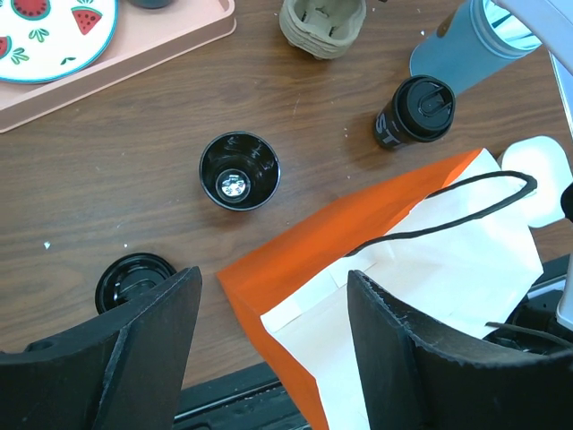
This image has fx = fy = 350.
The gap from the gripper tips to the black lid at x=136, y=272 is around 0.318m.
